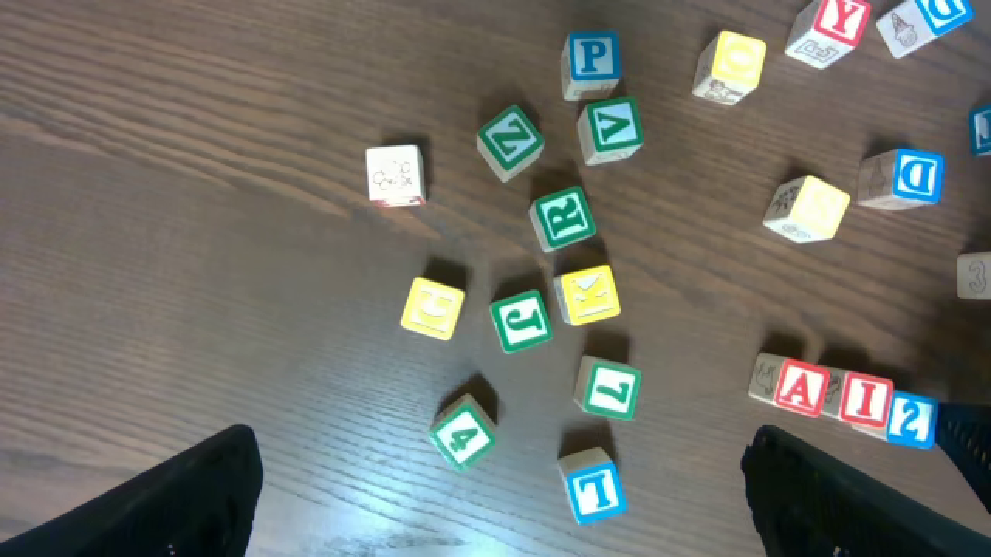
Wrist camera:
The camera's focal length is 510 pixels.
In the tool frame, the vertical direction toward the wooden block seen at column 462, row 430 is down.
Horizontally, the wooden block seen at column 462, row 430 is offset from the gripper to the left.
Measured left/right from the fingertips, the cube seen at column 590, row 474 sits 53 millimeters right.
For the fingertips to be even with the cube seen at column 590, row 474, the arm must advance 140 millimeters.
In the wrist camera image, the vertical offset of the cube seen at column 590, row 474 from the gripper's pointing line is 156 millimeters down.
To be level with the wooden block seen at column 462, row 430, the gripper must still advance 149 millimeters.
